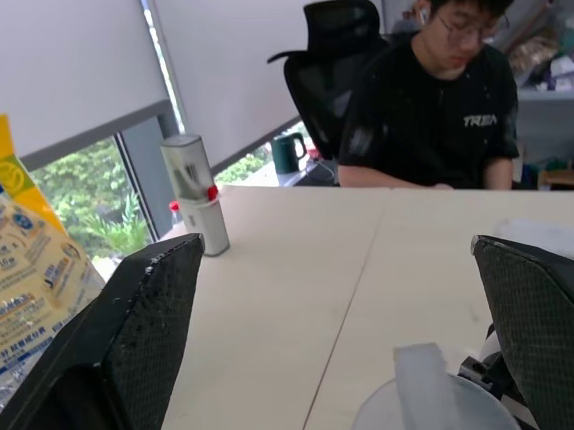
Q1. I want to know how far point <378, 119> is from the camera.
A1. Approximately 94.0 cm.

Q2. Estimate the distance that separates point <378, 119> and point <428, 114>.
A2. Approximately 12.0 cm.

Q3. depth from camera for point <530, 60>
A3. Approximately 128.8 cm.

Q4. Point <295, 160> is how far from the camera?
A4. Approximately 159.1 cm.

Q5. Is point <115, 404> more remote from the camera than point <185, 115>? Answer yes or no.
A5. No.

